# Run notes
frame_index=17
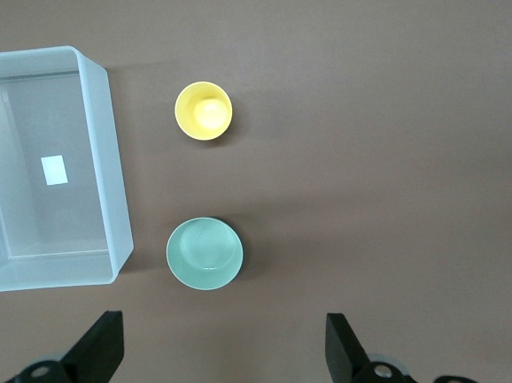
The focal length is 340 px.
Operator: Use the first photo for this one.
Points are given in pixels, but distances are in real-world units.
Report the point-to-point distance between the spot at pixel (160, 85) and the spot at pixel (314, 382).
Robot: Close to 58.3 centimetres.
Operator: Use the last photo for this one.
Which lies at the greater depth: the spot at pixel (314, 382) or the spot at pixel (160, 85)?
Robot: I'd go with the spot at pixel (314, 382).
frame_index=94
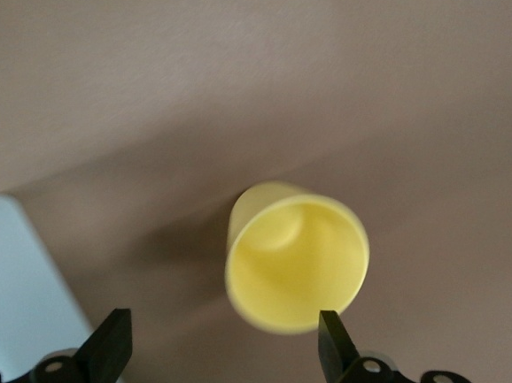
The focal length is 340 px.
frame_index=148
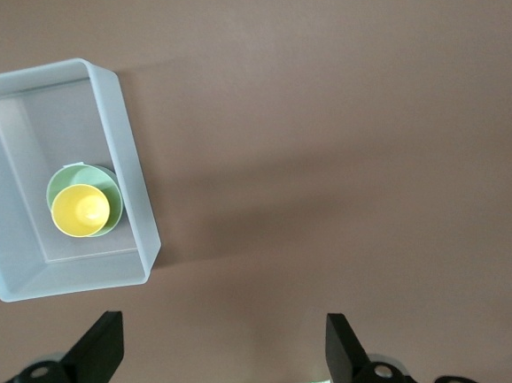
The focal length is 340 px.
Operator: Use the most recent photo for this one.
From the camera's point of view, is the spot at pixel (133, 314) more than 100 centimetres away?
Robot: No
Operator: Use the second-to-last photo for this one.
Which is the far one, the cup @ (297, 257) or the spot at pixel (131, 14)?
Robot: Probably the cup @ (297, 257).
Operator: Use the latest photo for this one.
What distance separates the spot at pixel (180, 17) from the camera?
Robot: 49.2 centimetres, roughly.
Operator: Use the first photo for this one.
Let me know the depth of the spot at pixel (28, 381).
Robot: Roughly 9.7 centimetres.
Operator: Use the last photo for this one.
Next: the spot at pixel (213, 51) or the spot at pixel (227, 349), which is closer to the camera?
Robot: Pretty sure it's the spot at pixel (213, 51).
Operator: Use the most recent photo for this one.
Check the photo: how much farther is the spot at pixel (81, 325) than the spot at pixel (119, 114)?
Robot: About 14.8 centimetres.
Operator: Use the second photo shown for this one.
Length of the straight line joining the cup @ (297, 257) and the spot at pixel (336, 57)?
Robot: Approximately 14.4 centimetres.
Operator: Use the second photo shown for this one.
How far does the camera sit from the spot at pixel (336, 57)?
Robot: Depth: 23.8 centimetres.
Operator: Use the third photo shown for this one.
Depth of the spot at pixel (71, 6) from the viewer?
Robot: That's 48.9 centimetres.
